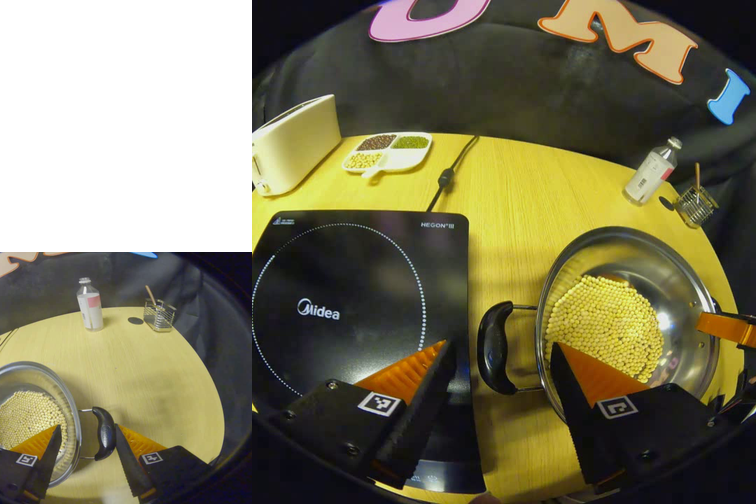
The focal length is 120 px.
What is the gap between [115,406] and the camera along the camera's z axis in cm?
22.6

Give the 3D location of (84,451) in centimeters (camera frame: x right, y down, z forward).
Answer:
(-6.2, 15.1, 16.7)

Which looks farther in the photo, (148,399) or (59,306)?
(59,306)

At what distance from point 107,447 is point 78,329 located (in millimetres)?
378

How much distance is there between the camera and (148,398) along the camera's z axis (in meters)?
0.25

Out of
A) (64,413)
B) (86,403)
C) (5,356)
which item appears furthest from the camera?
(5,356)

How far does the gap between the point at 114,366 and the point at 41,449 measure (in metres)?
0.24

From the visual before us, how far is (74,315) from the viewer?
1.312ft

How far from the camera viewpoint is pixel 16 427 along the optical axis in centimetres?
14.4

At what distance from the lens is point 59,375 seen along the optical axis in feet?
0.80

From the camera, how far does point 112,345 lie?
12.43 inches

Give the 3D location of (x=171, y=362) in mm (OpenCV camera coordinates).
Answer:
(126, -45, 310)

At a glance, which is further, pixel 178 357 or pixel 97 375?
pixel 178 357

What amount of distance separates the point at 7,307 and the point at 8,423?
524mm

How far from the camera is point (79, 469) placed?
143 millimetres

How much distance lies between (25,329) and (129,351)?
0.46 metres

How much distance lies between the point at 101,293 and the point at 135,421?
52.4cm

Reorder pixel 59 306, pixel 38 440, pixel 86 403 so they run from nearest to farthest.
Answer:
pixel 38 440 < pixel 86 403 < pixel 59 306

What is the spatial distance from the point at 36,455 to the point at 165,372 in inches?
11.72

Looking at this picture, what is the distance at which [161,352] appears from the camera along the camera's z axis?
32.7 cm

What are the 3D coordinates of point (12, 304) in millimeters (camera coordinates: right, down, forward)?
(-413, -364, 224)

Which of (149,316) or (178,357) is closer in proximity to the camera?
(178,357)

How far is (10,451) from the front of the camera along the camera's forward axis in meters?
0.04
